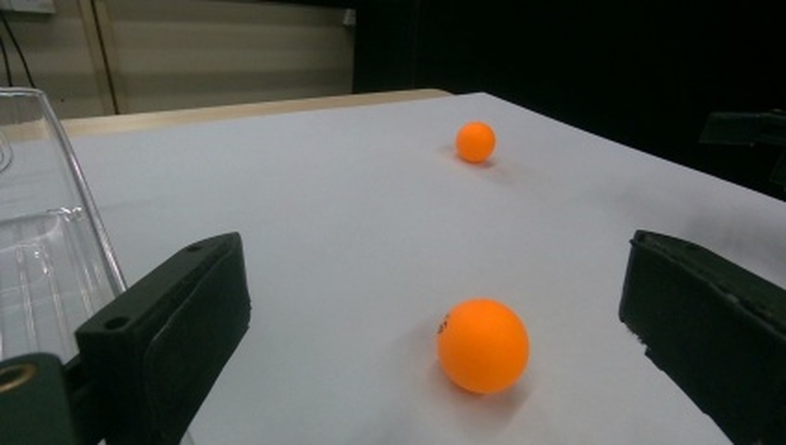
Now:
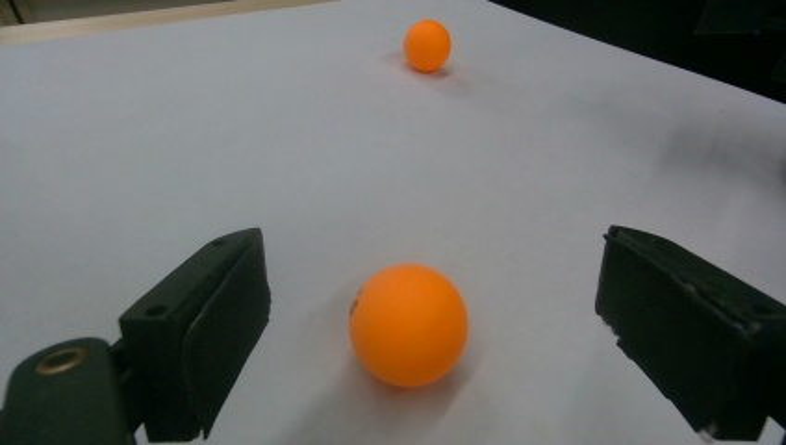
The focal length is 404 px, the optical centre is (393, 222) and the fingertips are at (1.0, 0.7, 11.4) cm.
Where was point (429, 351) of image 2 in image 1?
[502, 361]
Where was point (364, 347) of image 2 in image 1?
[449, 359]
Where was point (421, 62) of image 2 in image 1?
[470, 154]
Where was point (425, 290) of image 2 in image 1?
[499, 316]
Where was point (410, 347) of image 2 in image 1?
[488, 356]
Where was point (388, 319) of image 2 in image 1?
[472, 334]
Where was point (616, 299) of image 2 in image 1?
[643, 306]
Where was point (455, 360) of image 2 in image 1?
[519, 376]
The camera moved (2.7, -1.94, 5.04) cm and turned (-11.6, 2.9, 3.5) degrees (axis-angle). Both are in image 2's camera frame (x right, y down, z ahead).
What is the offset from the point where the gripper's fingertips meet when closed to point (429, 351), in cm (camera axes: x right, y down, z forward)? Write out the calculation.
In image 1: (502, 361)
Lens distortion: small
With the camera's turn undone = (502, 361) rotated by (11.6, -2.9, -3.5) degrees = (481, 267)
Disparity in y = 267 − 351 = -84 px
Pixels from centre = 267 − 222 = 45 px
Depth = (focal length × move down − pixels from centre × move ahead) ÷ disparity = (404 × (-1.94) − 45 × 5.04) ÷ (-84) = (-783.76 − 226.8) ÷ (-84) = -1010.56 ÷ (-84) = 12.0 cm
Right of the camera = (x − centre x) × depth ÷ focal length = (429 − 393) × 12.0 ÷ 404 = 1.1 cm
Down from the camera = (y − centre y) × depth ÷ focal length = (351 − 222) × 12.0 ÷ 404 = 3.8 cm
Offset = (right, down, depth) − fingertips = (1.1, 3.8, 12.0) − (1.0, 0.7, 11.4) = (0.1, 3.1, 0.6) cm
Would closing now pinch that exact spot? no
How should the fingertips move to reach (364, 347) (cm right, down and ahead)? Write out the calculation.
In image 1: (449, 359)
Lens distortion: small
With the camera's turn undone = (449, 359) rotated by (11.6, -2.9, -3.5) degrees = (432, 269)
Disparity in y = 269 − 347 = -78 px
Pixels from centre = 269 − 222 = 47 px
Depth = (focal length × move down − pixels from centre × move ahead) ÷ disparity = (404 × (-1.94) − 47 × 5.04) ÷ (-78) = (-783.76 − 236.88) ÷ (-78) = -1020.64 ÷ (-78) = 13.1 cm
Right of the camera = (x − centre x) × depth ÷ focal length = (364 − 393) × 13.1 ÷ 404 = -0.9 cm
Down from the camera = (y − centre y) × depth ÷ focal length = (347 − 222) × 13.1 ÷ 404 = 4.1 cm
Offset = (right, down, depth) − fingertips = (-0.9, 4.1, 13.1) − (1.0, 0.7, 11.4) = (-1.9, 3.4, 1.7) cm
Would closing now pinch that exact spot? no
